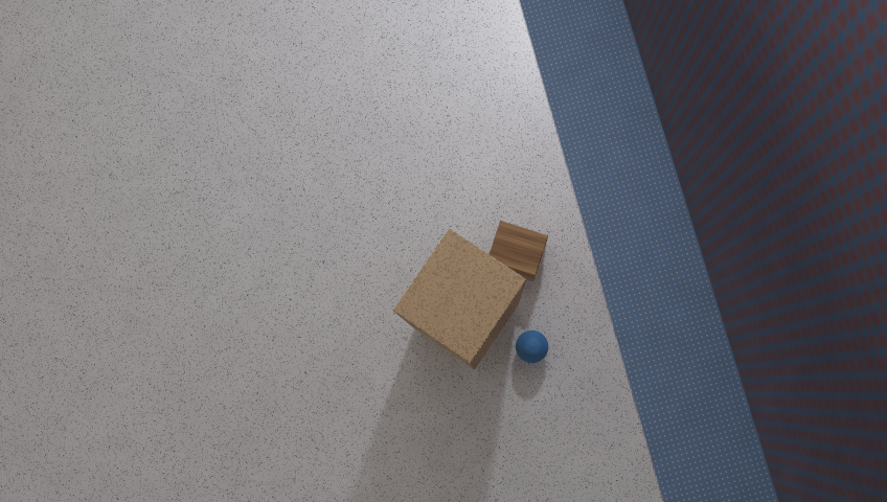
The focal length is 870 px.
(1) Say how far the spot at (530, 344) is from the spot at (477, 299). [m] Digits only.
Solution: 0.215
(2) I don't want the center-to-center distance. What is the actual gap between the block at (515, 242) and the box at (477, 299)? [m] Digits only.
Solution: 0.018
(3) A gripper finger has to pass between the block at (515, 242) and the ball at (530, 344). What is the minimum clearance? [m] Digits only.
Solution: 0.062
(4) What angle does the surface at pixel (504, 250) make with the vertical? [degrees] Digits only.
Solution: 90
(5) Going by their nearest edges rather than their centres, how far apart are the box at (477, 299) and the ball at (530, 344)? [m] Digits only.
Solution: 0.022
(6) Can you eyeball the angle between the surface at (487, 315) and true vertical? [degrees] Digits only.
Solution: 90
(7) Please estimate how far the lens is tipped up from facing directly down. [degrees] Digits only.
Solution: 10
